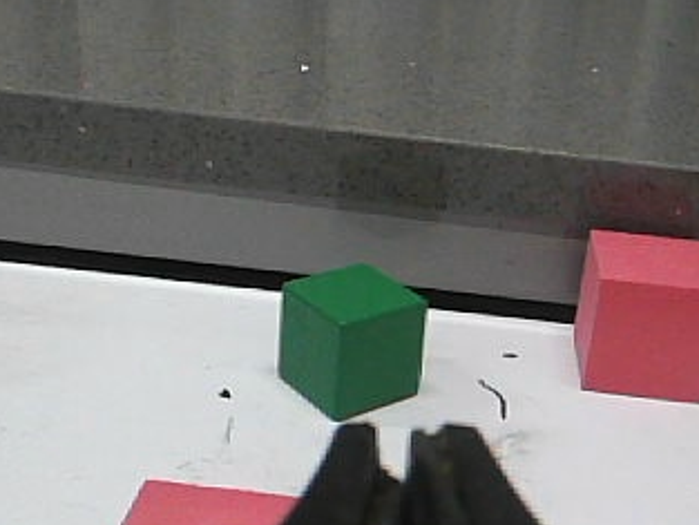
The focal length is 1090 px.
Camera-to-surface at (610, 371) range?

51.3 centimeters

How much distance separates the camera from the surface at (474, 347)?

55.3 centimeters

Need depth of the surface at (508, 144) from the camera.

55.7 centimeters

Please determine whether the surface at (329, 508) is closer to the camera than the surface at (452, 289).

yes

